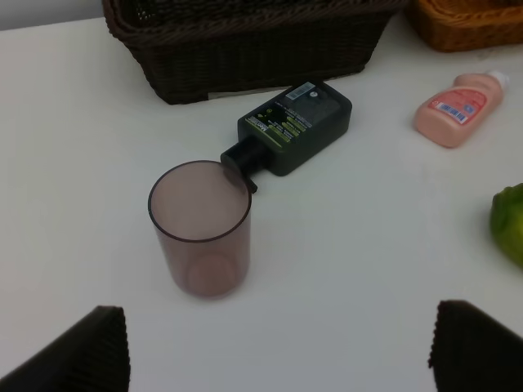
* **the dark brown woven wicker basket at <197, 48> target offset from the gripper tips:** Left by 6.5 cm, up by 2.3 cm, forward by 38.3 cm.
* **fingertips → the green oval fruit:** 33.5 cm.
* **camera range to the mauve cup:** 37.5 cm.
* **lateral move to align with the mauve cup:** Left by 5.2 cm.
